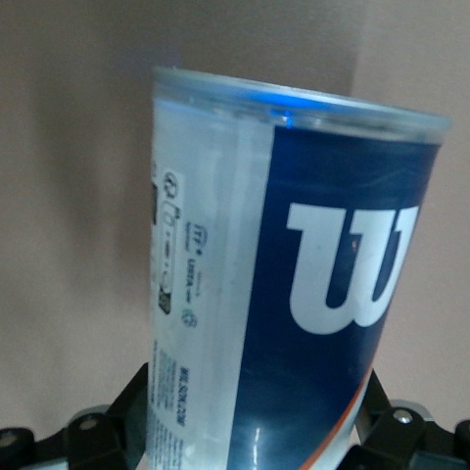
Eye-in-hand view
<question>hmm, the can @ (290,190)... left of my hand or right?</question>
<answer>right</answer>
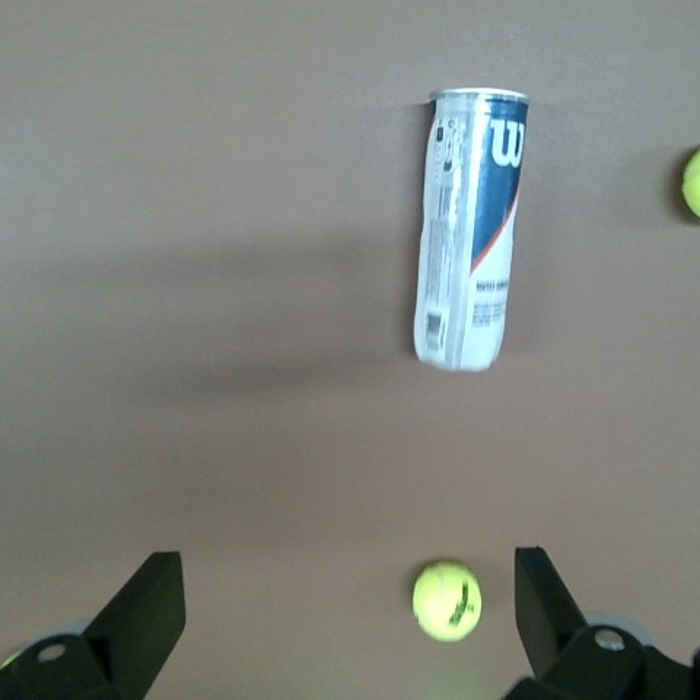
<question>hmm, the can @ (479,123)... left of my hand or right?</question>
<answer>right</answer>
